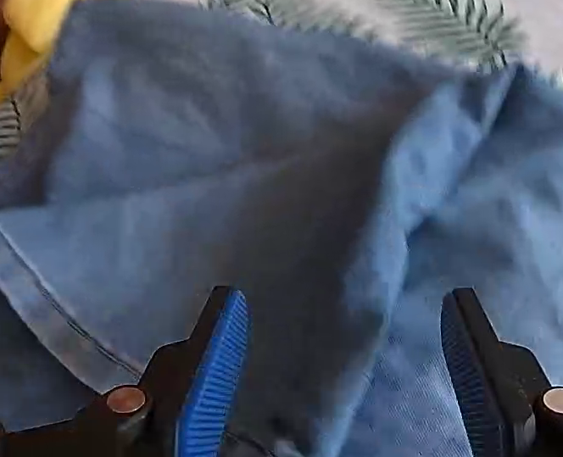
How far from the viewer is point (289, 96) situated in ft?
0.72

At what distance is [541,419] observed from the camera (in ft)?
0.24

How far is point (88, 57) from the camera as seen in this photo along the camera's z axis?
0.25 m

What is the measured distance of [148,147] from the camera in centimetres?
22.0

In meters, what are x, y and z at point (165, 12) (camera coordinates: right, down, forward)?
(-0.061, -0.109, 0.253)

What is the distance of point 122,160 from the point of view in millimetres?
218

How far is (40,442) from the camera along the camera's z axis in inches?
3.01

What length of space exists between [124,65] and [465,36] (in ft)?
0.67

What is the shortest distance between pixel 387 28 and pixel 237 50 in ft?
0.41

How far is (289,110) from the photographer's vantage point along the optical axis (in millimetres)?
216

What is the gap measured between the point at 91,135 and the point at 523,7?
0.28 m

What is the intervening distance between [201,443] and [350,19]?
29.7 cm

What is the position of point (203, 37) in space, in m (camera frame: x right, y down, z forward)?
(-0.038, -0.090, 0.241)

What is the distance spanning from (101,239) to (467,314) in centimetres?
13.4

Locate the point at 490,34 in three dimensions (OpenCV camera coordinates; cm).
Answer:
(13.1, -12.1, 30.1)

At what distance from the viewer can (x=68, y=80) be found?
0.818 feet

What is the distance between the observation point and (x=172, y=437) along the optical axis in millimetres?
77
